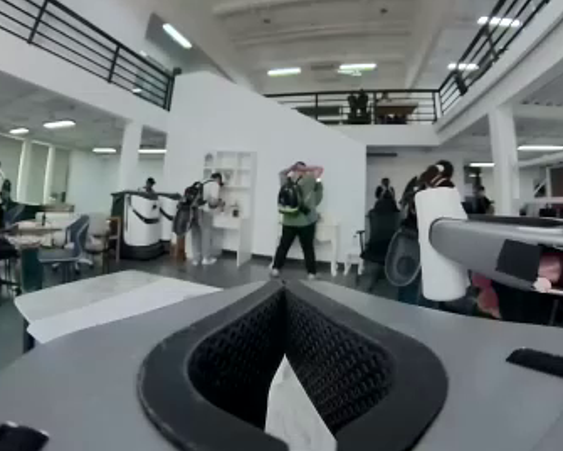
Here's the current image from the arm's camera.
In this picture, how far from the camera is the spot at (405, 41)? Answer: Approximately 5.553 metres.
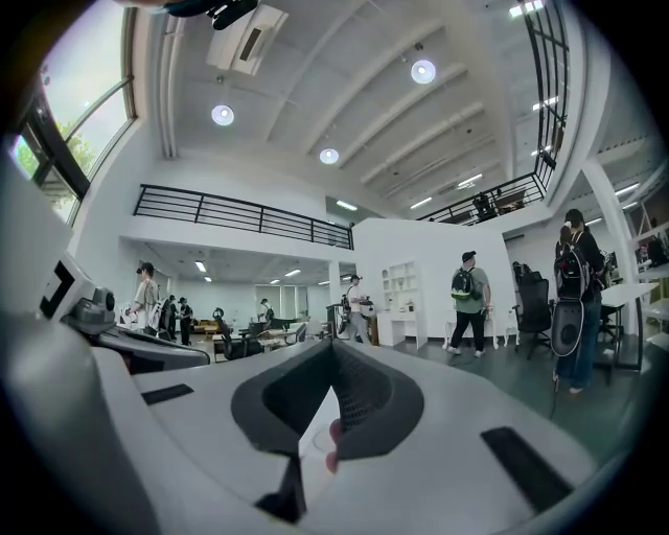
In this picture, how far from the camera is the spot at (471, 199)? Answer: Approximately 3.518 metres.
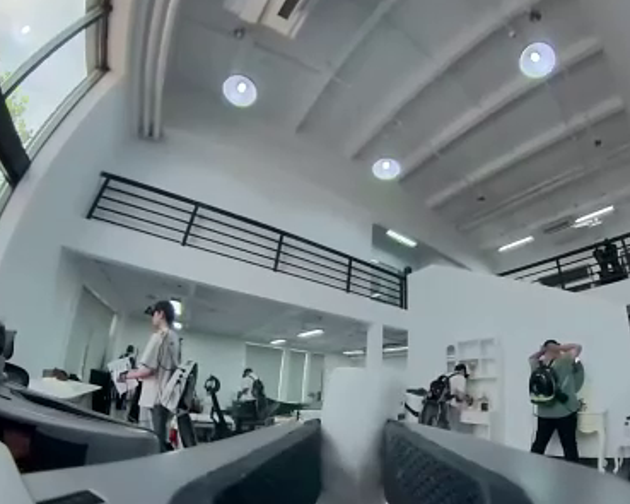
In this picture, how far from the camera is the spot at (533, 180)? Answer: Approximately 4.980 metres.
